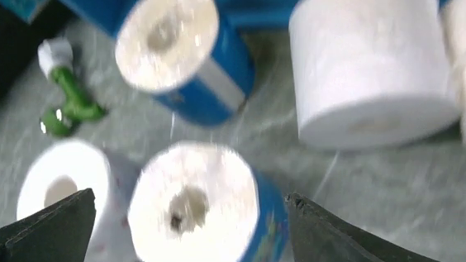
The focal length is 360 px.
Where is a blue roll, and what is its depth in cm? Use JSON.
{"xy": [184, 62], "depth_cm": 30.8}
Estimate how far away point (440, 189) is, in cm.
28.9
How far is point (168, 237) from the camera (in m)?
0.271
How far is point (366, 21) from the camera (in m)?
0.241
